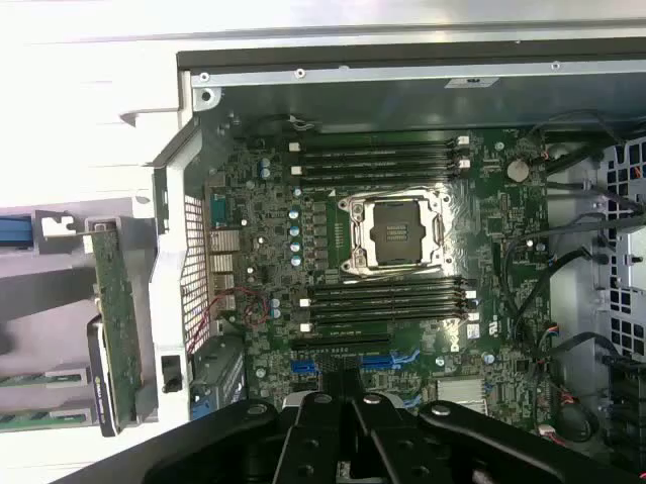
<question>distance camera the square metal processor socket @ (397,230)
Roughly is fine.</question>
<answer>36 cm</answer>
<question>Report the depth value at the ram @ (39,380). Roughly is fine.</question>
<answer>35 cm</answer>
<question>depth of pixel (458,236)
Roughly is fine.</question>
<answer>36 cm</answer>
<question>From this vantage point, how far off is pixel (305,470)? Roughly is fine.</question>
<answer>7 cm</answer>
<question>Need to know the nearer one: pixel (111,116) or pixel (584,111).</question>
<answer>pixel (584,111)</answer>
